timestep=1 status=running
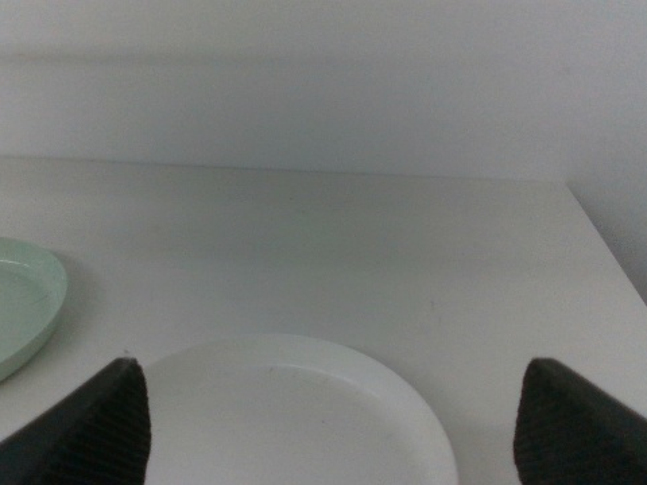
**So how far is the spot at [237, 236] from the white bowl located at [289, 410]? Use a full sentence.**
The distance from the spot at [237, 236] to the white bowl located at [289, 410] is 212 mm.

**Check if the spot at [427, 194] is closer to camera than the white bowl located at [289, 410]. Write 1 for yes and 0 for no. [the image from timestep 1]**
0

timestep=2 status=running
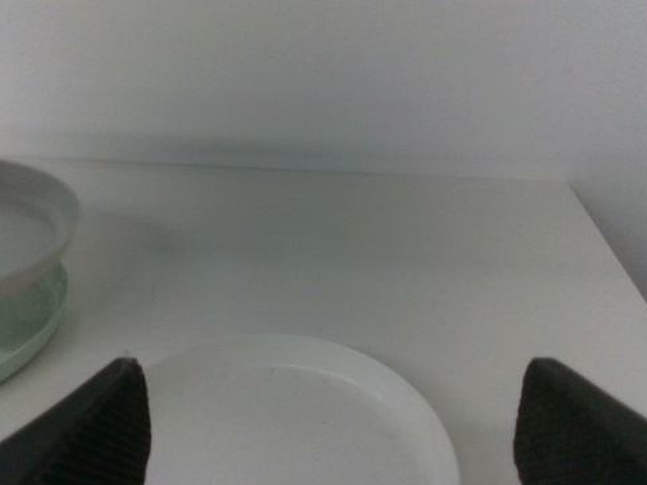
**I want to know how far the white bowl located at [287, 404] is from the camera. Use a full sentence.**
The estimated depth of the white bowl located at [287, 404] from the camera is 338 mm.

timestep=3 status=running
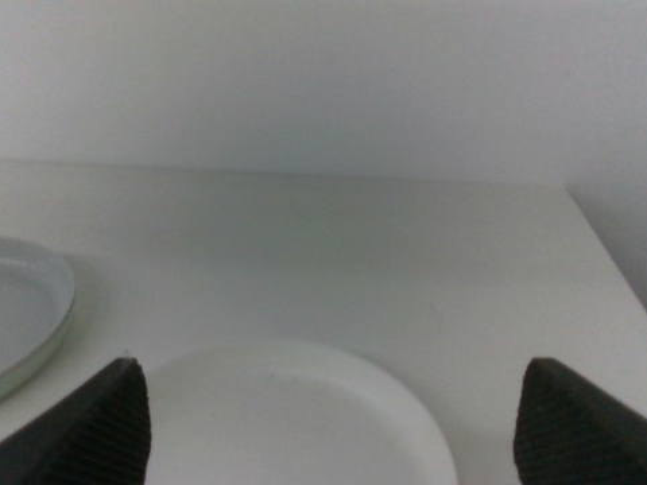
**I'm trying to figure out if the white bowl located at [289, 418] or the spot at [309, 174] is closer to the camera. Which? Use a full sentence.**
Between the white bowl located at [289, 418] and the spot at [309, 174], the one that comes first in depth is the white bowl located at [289, 418].

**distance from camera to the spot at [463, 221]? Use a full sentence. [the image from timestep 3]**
Measured from the camera, the spot at [463, 221] is 569 mm away.

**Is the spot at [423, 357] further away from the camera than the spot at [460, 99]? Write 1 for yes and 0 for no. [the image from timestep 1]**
0

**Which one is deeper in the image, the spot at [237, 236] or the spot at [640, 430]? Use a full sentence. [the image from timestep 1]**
Checking the spot at [640, 430] against the spot at [237, 236], the farther from the camera turns out to be the spot at [237, 236].

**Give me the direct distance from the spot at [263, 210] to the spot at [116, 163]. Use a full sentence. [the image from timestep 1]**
distance from the spot at [263, 210] to the spot at [116, 163] is roughly 193 mm

